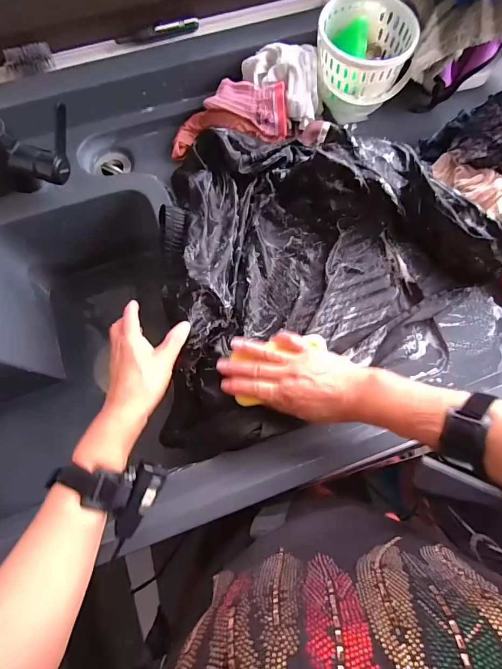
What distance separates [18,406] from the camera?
67.5 centimetres

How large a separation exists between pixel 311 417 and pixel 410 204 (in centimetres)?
32.1

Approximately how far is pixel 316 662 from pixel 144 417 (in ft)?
0.831

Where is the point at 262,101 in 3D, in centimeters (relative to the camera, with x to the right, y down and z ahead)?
(1.6, -33.5, 52.0)

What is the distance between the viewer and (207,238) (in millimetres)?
498

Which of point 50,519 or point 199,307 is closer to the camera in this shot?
point 50,519

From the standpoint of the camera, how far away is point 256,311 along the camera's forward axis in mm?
492

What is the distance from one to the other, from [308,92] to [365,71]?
0.080 metres

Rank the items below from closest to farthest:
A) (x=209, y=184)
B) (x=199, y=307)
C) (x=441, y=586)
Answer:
(x=441, y=586)
(x=199, y=307)
(x=209, y=184)

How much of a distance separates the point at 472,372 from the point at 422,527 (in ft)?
1.015

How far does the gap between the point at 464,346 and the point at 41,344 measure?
61.9 centimetres

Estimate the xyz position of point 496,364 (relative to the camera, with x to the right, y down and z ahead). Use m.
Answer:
(0.323, 0.038, 0.481)

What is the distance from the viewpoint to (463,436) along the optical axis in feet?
1.081

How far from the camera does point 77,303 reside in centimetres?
70.5

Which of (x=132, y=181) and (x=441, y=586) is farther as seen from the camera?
(x=132, y=181)

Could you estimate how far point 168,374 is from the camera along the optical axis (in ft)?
1.322

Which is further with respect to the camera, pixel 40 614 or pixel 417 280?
pixel 417 280

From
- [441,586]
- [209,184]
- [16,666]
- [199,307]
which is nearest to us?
[441,586]

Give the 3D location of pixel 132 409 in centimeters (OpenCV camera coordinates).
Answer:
(-11.7, 7.4, 37.1)

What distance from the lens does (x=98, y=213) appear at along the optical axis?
571 millimetres

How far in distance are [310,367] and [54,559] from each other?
291 mm

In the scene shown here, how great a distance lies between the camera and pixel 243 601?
23.4 cm

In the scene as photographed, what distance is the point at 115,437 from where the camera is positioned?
14.03 inches
